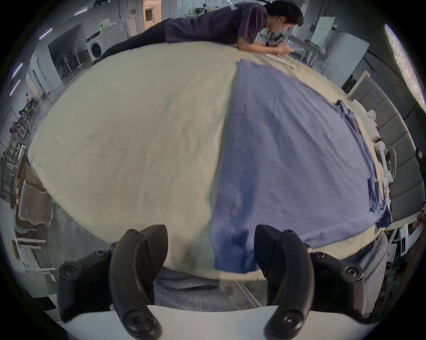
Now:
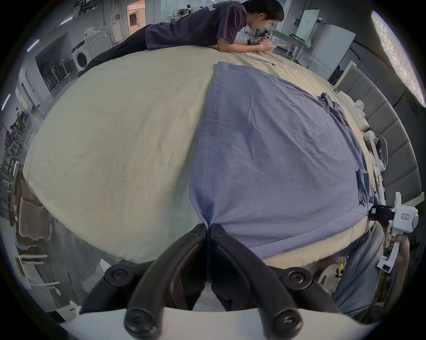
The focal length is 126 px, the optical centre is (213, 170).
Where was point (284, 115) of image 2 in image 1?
[307, 116]
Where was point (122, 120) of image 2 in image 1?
[143, 103]
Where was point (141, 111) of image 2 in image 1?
[165, 96]
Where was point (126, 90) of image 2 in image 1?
[146, 76]
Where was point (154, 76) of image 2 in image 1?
[176, 65]
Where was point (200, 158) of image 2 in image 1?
[229, 147]
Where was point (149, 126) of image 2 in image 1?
[174, 111]
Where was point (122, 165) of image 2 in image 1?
[141, 147]
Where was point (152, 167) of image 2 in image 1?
[176, 152]
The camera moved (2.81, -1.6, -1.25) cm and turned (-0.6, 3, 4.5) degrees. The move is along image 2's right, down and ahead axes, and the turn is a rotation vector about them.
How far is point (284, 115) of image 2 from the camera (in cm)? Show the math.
In image 1: (307, 116)
Lens distortion: too large to triangulate
Estimated depth: about 23.4 cm
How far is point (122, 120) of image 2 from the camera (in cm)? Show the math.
In image 1: (143, 103)
Lens distortion: too large to triangulate
Estimated depth: about 18.6 cm
